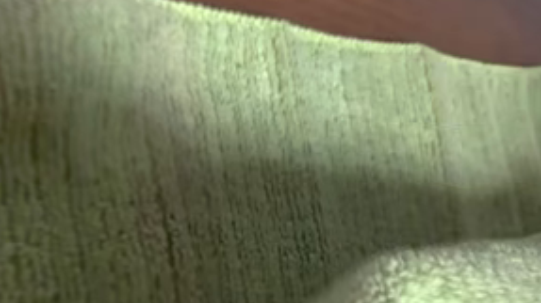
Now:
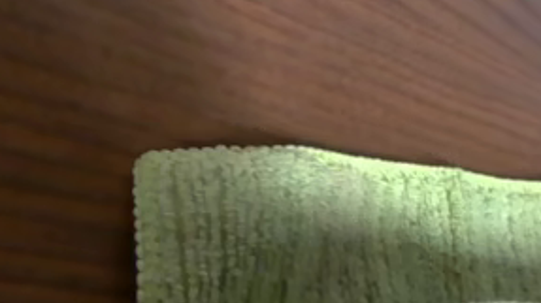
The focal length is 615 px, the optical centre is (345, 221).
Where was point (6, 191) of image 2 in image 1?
out of view
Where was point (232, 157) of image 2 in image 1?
out of view
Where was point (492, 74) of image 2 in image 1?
out of view
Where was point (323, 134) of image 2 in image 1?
out of view
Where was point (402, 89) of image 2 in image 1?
out of view
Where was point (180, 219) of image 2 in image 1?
out of view
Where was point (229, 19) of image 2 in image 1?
out of view
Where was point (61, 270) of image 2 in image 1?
out of view
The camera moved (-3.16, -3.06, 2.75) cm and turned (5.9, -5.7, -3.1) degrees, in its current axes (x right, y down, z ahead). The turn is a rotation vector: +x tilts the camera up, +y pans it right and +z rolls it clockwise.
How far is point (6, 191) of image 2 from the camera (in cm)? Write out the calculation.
Match in image 1: out of view, so can't triangulate
Depth ≈ 10.9 cm
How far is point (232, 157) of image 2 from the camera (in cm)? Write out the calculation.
Match in image 1: out of view, so can't triangulate
Depth ≈ 13.7 cm
